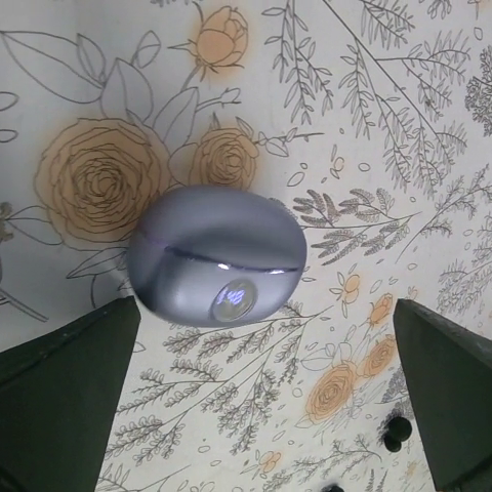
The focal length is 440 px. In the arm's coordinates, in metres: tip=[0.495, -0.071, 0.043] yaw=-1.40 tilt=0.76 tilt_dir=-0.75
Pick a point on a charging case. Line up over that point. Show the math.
Charging case: at (216, 251)
Going straight down, the gripper lands at: (258, 303)
Error right in the picture ≈ -0.016 m
Error up in the picture ≈ 0.024 m
Picture right, in the arm's axes = (cos(yaw), sin(yaw)) = (cos(-1.40), sin(-1.40)) = (0.170, -0.985)
Picture up, in the arm's axes = (-sin(yaw), cos(yaw)) = (0.985, 0.170)
Move = error right * picture right + error up * picture up = -0.016 * (0.170, -0.985) + 0.024 * (0.985, 0.170) = (0.021, 0.020) m
Goal = tip + move = (0.495, -0.071) + (0.021, 0.020) = (0.516, -0.051) m
Length of the move = sqrt(0.021^2 + 0.020^2) = 0.029 m
Already lined up (within 0.02 m)? 0.029 >= 0.02, so no
